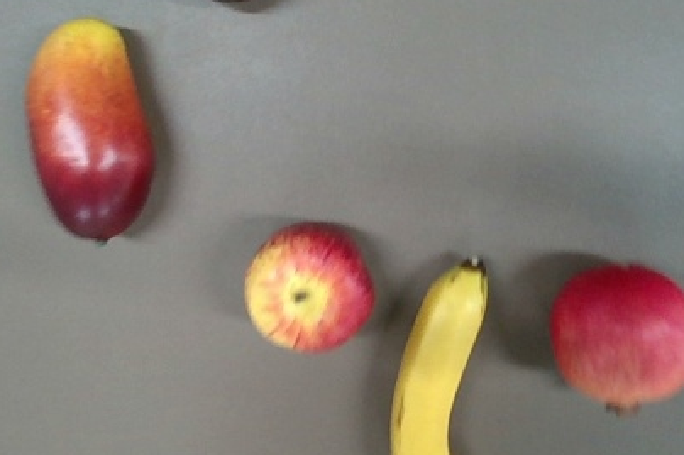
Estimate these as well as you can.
An arrow drawn on the photo from the pink-red fruit at (622, 322) to the long banana points which way horizontally, left or right?
left
To centre the long banana in the photo, should the long banana be slid left or right, as seen from the camera?
left
Someone told to hand over the right one of the apple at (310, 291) and the pink-red fruit at (622, 322), as seen in this photo, gives the apple. Was that wrong?
yes
